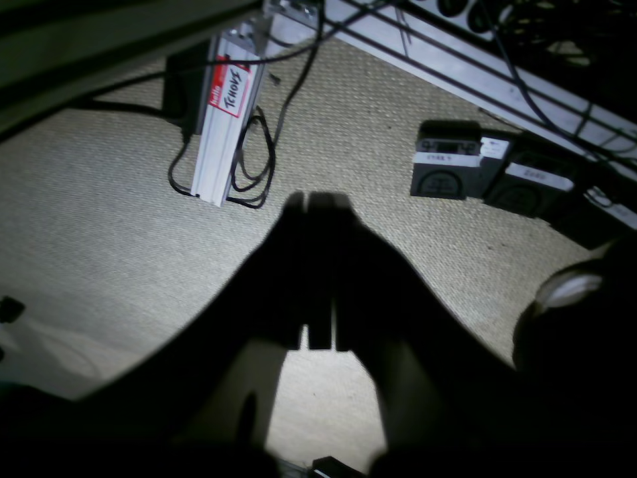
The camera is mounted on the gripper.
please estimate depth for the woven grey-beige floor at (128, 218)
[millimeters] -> 850 mm
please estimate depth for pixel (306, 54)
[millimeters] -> 544 mm
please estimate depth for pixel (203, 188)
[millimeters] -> 668 mm
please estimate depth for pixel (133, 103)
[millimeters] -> 672 mm
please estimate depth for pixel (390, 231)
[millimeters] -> 709 mm
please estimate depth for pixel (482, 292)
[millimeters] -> 754 mm
